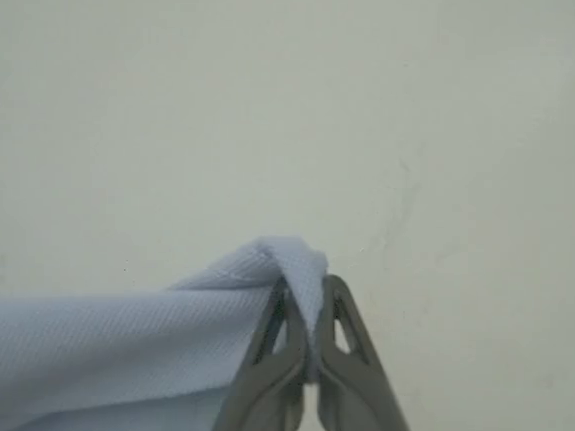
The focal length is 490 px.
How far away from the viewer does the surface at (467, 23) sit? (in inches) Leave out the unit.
9.2
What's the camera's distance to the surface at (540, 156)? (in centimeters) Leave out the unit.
24.5
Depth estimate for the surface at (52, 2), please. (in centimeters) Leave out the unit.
24.3
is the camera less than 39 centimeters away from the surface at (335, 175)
Yes
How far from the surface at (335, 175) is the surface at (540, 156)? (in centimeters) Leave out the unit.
10.8
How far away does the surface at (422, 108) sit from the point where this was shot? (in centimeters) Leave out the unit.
23.6
